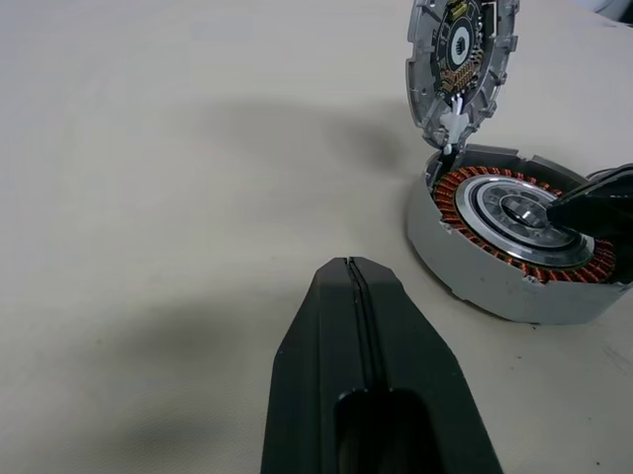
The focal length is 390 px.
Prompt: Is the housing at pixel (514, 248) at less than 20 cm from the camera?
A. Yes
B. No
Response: A

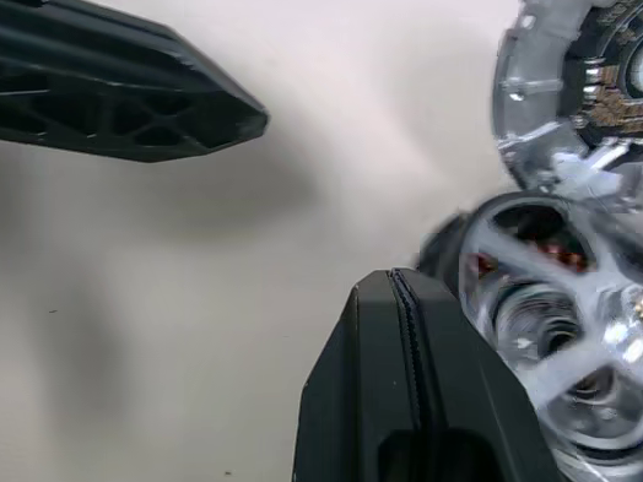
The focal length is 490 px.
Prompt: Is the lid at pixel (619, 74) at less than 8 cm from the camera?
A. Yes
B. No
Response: B

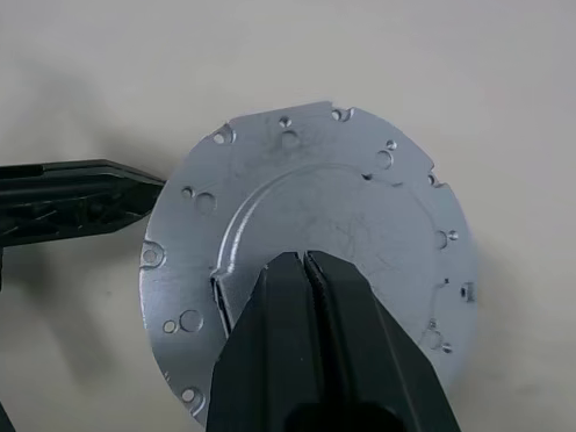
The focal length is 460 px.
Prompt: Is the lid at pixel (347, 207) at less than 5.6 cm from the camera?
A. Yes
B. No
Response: B

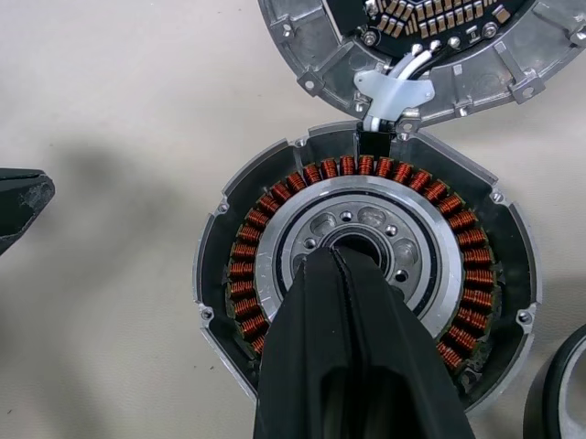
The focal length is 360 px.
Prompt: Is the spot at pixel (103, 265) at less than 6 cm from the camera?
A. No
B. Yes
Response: A

